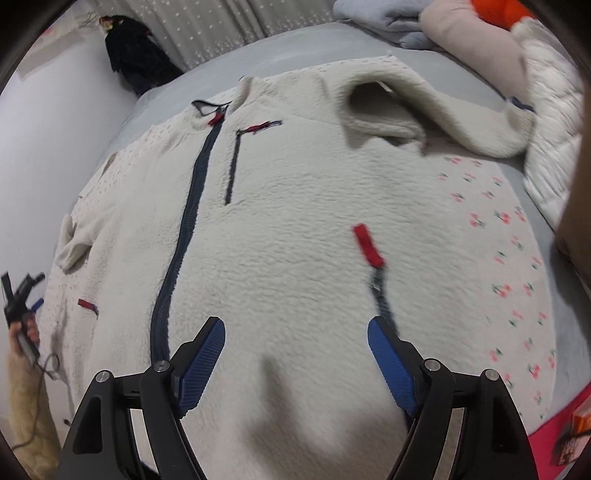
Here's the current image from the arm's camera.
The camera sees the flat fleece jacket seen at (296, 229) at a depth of 7.5 in.
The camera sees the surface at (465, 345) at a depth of 4.9 in.
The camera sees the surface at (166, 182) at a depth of 11.9 in.
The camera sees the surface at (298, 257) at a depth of 7.1 in.
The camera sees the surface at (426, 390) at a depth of 2.4 in.
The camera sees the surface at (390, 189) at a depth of 7.4 in.
